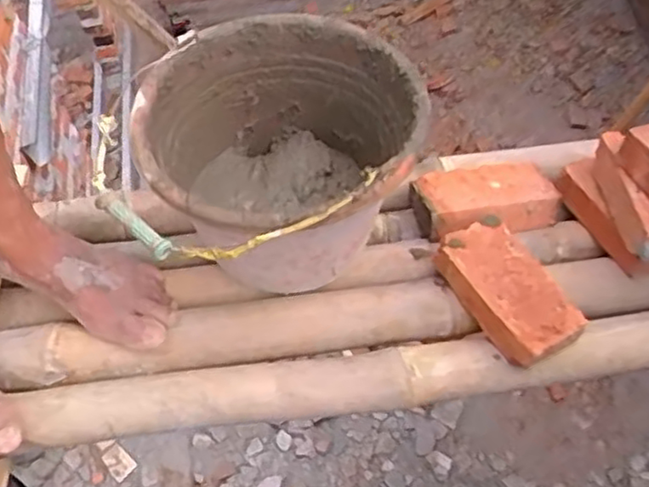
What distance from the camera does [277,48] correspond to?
0.755 metres

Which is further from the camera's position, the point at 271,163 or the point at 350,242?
the point at 271,163

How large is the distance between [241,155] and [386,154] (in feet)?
0.591

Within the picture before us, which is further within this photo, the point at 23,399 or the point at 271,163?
the point at 271,163

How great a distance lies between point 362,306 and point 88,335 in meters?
0.294

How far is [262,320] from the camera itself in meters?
0.730

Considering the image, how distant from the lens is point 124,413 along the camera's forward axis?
68.1 centimetres

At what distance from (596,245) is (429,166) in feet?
0.727

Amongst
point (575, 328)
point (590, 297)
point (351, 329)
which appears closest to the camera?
point (575, 328)

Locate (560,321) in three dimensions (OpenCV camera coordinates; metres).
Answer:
(0.231, 0.076, 0.661)

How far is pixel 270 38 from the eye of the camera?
0.743 m

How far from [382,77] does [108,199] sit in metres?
0.321

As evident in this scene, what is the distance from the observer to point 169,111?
737 millimetres

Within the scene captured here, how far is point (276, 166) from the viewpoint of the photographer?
2.602 ft

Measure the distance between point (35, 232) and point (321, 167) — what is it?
0.318 meters

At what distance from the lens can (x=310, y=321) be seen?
73.6cm

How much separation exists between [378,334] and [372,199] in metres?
0.194

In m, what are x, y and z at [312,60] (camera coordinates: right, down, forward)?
(-0.014, -0.208, 0.777)

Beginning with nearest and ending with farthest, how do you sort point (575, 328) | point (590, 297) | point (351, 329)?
point (575, 328), point (351, 329), point (590, 297)

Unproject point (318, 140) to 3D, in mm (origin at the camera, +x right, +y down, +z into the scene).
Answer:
(-7, -123, 814)

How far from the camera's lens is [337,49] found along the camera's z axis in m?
0.766

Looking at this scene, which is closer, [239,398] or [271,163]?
[239,398]

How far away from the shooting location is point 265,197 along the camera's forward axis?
0.763 m
